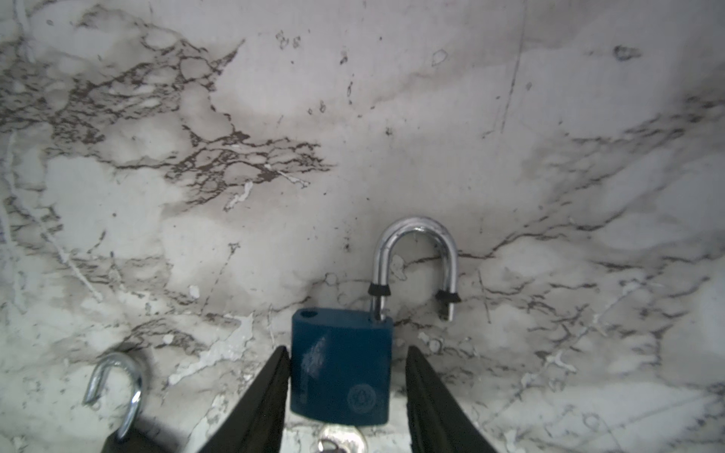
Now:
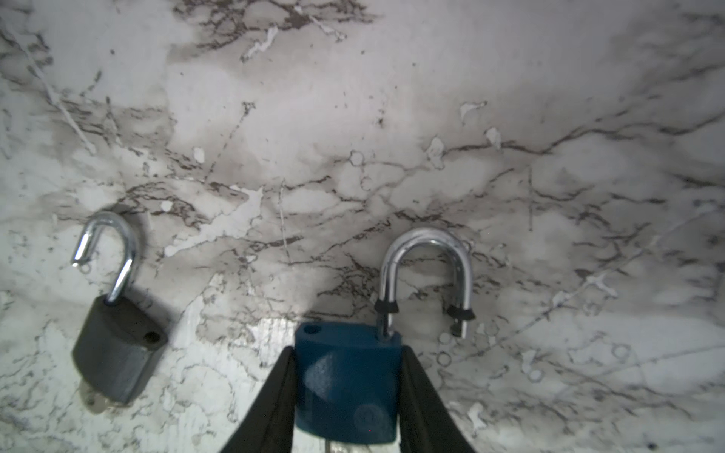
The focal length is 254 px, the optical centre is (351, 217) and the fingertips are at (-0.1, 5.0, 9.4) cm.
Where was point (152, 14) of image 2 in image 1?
[147, 182]
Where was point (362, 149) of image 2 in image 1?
[334, 271]
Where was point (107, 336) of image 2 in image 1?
out of view
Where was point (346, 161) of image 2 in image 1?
[322, 282]
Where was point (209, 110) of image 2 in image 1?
[200, 253]
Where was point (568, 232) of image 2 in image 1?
[521, 320]
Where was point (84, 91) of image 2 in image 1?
[91, 249]
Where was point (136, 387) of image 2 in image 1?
out of view
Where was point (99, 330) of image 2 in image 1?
out of view
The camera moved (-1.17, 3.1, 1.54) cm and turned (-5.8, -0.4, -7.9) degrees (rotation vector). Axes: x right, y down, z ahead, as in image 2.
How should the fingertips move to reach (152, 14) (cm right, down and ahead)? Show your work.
In image 1: (147, 182)
Lens distortion: small
Corrected for the turn = (147, 182) rotated by (5.8, 0.4, 7.9) degrees = (153, 127)
Parallax in y = 127 - 14 = 113 px
Pixels from centre = 127 - 217 = -90 px
Depth = (focal length × move down - pixels from centre × move ahead) / parallax = (254 × 3.1 - (-90) × 1.54) / 113 = (787.4 - (-138.6)) / 113 = 926 / 113 = 8.2 cm
Right of the camera ≈ -6.4 cm
Down from the camera ≈ -6.2 cm
From the fingertips = (right, down, depth) - fingertips = (-6.4, -6.2, 8.2) - (-0.1, 5.0, 9.4) = (-6.3, -11.2, -1.2) cm
Would the fingertips close on that exact spot? no
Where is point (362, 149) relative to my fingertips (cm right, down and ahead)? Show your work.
In image 1: (334, 271)
Lens distortion: small, but non-square pixels can throw off triangulation
Depth by eye ≈ 8.8 cm
Right of the camera ≈ 0.4 cm
Down from the camera ≈ -2.2 cm
From the fingertips = (right, down, depth) - fingertips = (0.4, -2.2, 8.8) - (-0.1, 5.0, 9.4) = (0.5, -7.2, -0.6) cm
Would the fingertips close on that exact spot? no
